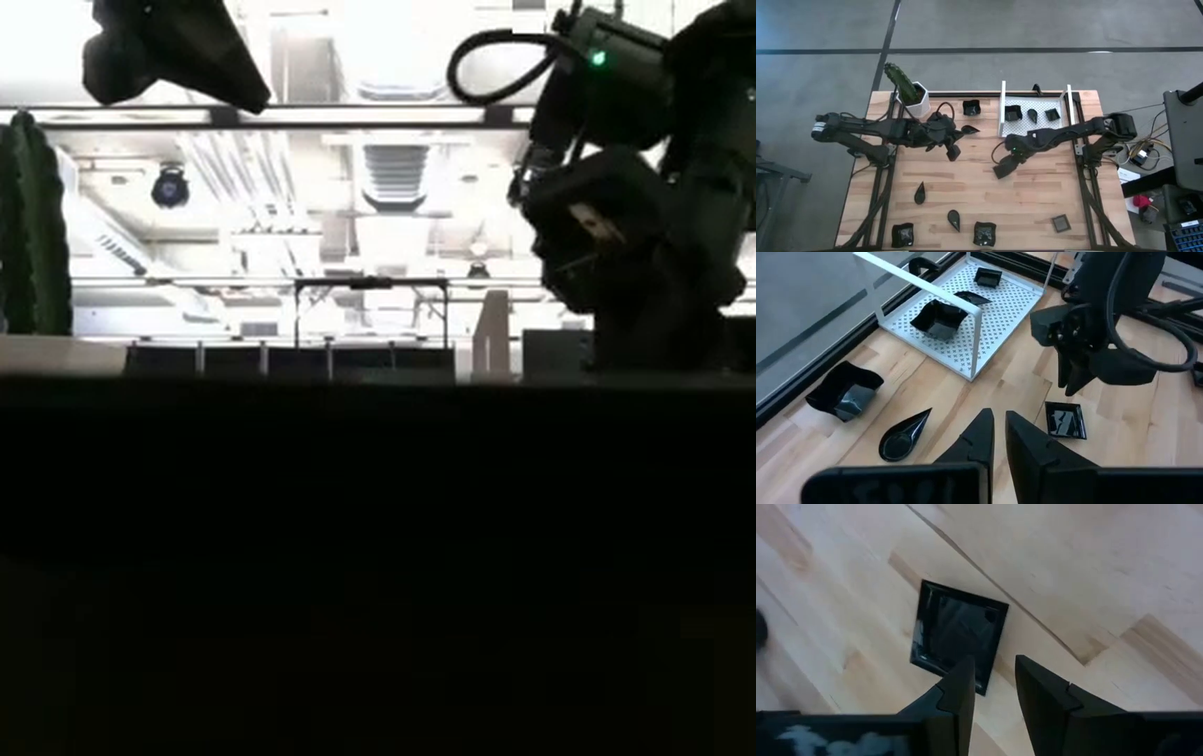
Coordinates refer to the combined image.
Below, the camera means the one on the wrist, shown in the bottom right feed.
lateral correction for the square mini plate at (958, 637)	Left
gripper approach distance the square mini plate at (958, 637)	2.0 in
